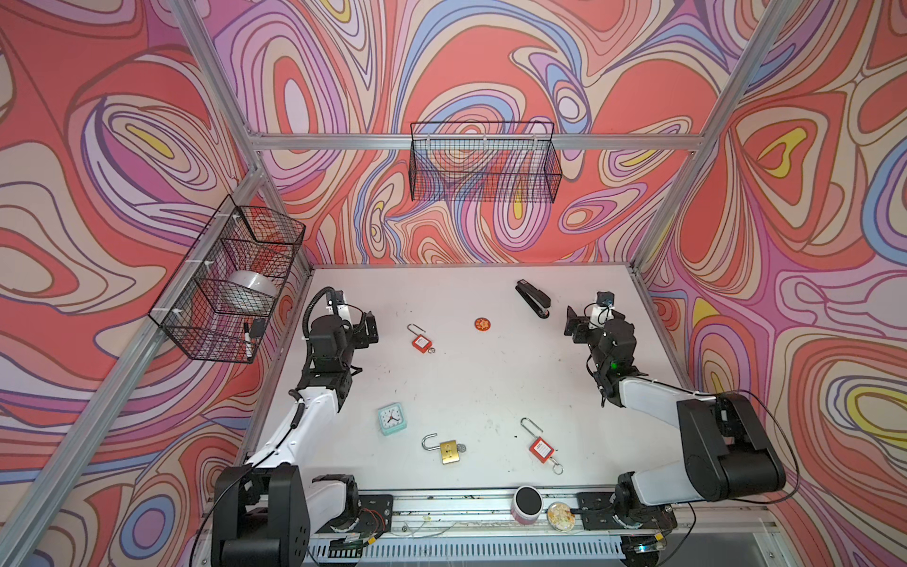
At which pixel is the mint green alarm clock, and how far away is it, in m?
(392, 420), 0.858 m
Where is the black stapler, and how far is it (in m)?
(540, 302), 1.083 m
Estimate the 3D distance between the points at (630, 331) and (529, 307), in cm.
44.0
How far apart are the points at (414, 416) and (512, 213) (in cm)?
69.6
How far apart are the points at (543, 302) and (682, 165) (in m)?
0.558
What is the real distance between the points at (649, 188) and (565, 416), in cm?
73.9
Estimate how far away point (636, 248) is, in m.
1.250
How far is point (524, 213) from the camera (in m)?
1.138
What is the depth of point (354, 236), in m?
1.181
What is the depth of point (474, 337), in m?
1.048
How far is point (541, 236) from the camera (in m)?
1.204
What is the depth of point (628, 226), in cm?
117.8
